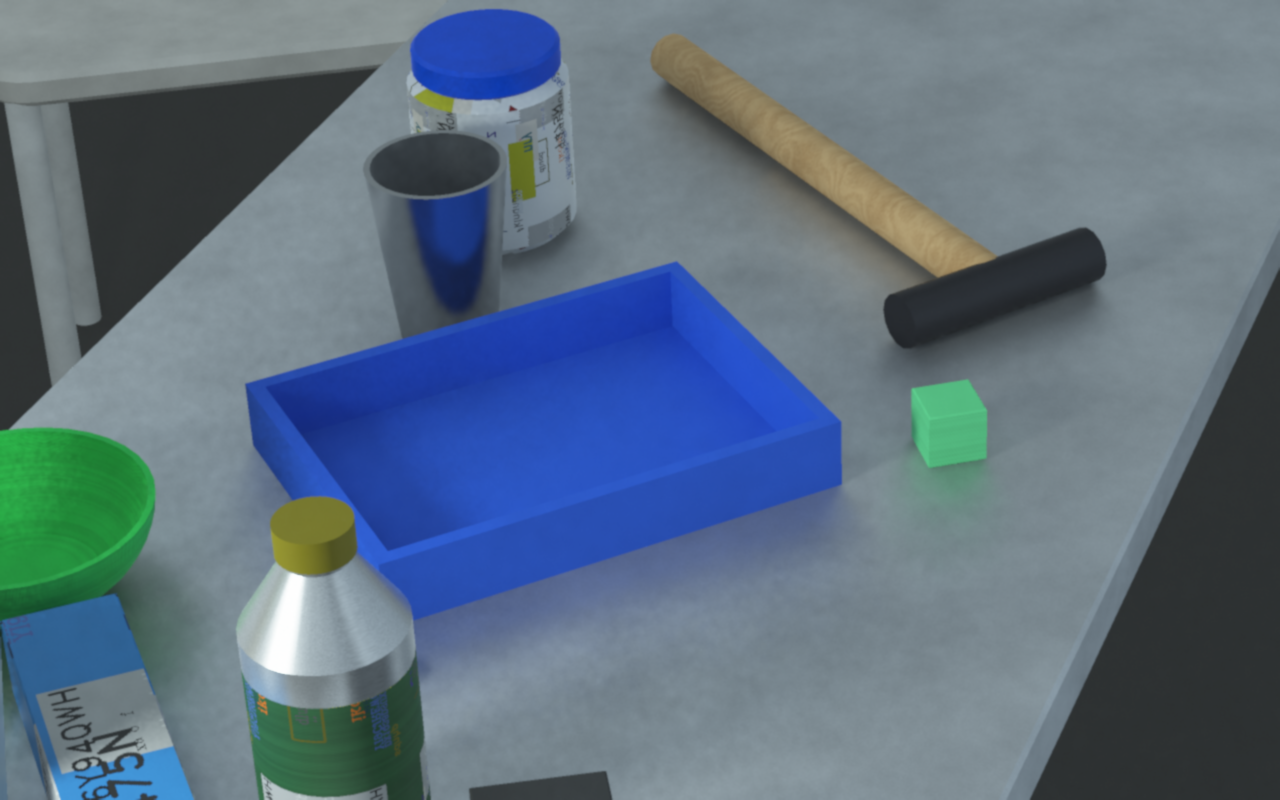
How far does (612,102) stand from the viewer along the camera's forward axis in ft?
5.617

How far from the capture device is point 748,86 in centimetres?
166.5

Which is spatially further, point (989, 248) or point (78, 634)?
point (989, 248)

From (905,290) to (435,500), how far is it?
24.9 centimetres

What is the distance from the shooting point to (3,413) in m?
2.975

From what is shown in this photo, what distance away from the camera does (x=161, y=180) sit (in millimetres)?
3345

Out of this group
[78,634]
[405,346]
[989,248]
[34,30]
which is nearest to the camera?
[78,634]

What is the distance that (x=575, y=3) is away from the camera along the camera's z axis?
1.817 m

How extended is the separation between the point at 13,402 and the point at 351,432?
1612 mm

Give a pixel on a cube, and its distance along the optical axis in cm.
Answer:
(949, 423), 139.4 cm

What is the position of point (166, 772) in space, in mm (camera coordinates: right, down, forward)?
(-177, 139, 1191)

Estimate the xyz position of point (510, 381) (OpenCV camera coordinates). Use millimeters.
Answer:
(-60, -9, 1475)

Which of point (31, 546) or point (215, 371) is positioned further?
point (215, 371)

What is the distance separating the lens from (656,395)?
1459 mm

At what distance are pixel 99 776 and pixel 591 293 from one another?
38.9 centimetres

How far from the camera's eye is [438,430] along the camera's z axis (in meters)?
1.442

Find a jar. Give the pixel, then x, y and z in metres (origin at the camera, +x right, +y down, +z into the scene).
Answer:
[505,105], at (-0.064, -0.141, 1.532)

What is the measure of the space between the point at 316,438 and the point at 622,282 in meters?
0.162

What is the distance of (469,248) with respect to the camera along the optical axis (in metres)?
1.469
